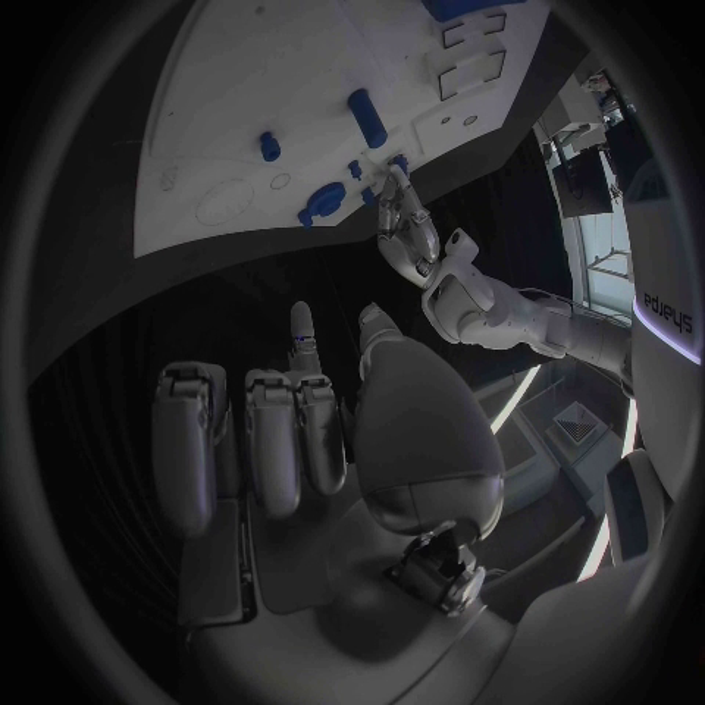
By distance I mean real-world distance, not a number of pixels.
the spot at pixel (456, 176) to the spot at pixel (250, 248) straight line: 56 cm
range to the spot at pixel (231, 241): 24 cm
depth to the spot at pixel (429, 175): 36 cm
distance to the spot at pixel (456, 176) minus distance to the spot at pixel (250, 248): 13 cm
the spot at pixel (231, 240) distance to camera: 23 cm
which nearer the spot at pixel (401, 150) vs the spot at pixel (184, 246): The spot at pixel (184, 246)
